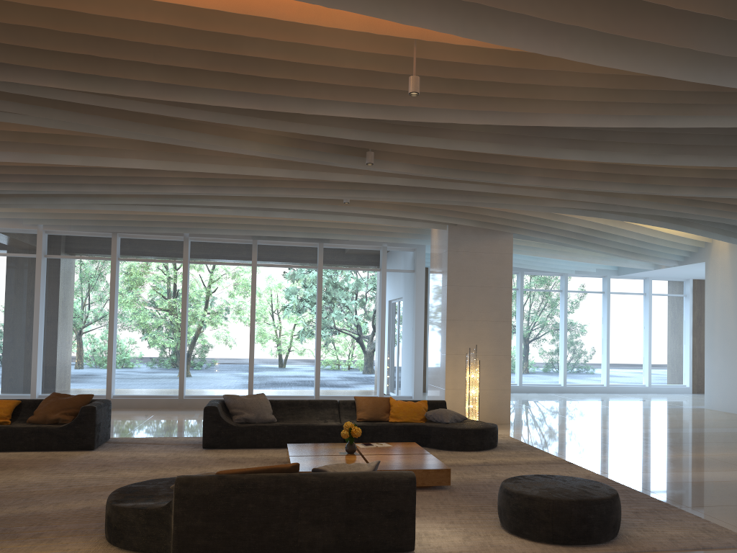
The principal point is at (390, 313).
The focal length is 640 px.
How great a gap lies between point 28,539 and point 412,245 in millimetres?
10266

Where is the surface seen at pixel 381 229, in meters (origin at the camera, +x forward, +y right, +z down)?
(12.83, -0.18, -1.69)

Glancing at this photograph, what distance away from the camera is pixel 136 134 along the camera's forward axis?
646 centimetres

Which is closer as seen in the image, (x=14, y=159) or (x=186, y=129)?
(x=186, y=129)

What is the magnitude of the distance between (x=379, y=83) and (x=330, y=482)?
3281 millimetres

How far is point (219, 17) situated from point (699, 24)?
3465 millimetres

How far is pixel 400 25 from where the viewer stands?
5017mm

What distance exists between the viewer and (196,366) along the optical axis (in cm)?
1323

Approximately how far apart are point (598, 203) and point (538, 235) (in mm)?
2799

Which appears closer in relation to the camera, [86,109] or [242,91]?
[242,91]

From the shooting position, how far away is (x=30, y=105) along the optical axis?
5800 millimetres

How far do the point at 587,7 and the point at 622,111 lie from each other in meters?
1.77

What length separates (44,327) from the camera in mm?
12694

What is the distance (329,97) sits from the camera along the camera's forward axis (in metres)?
5.48

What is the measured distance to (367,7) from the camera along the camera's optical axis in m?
3.86

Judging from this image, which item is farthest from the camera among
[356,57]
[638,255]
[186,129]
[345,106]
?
[638,255]

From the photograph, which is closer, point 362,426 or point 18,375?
point 362,426

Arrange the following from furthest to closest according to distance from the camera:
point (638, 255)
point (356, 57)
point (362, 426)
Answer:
point (638, 255)
point (362, 426)
point (356, 57)

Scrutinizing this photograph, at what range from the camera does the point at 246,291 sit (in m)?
13.5

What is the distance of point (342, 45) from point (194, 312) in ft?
30.3

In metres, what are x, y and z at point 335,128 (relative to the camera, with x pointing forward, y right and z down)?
(6.26, -0.54, -1.81)

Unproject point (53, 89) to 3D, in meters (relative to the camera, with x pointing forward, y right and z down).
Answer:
(5.37, -2.84, -1.88)

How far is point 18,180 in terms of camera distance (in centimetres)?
885
